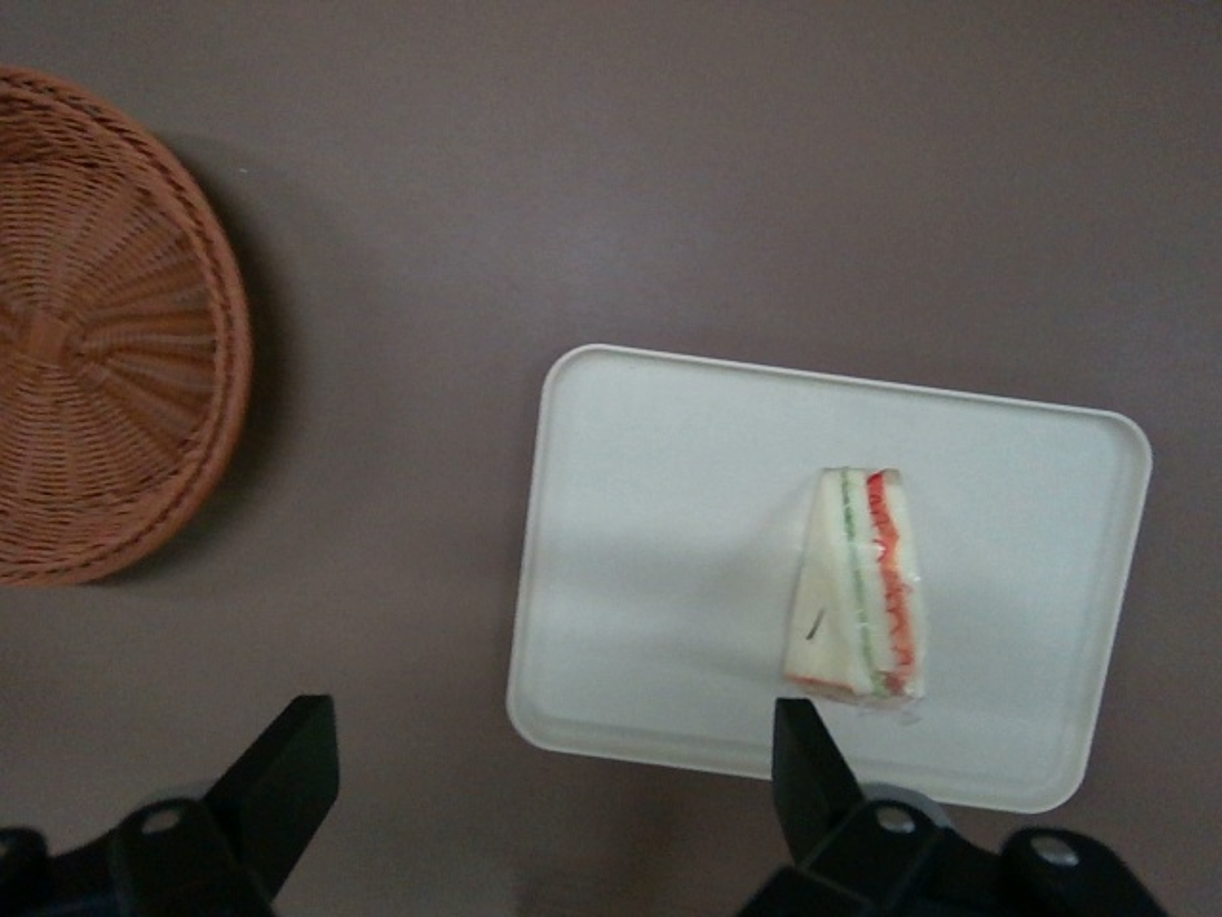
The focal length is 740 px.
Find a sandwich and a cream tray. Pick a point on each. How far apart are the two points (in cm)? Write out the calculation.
Sandwich: at (860, 591), depth ~ 42.8 cm
Cream tray: at (631, 575), depth ~ 47.9 cm
Offset across the image ~ 13.2 cm
Depth offset = 47.9 - 42.8 = 5.1 cm
Distance = sqrt(offset across the image**2 + depth offset**2) = sqrt(13.2**2 + 5.1**2) = 14.2 cm
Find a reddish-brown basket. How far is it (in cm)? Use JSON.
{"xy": [96, 365], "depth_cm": 46.1}
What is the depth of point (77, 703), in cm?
50.1
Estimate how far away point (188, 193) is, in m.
0.40
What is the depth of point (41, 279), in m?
0.46
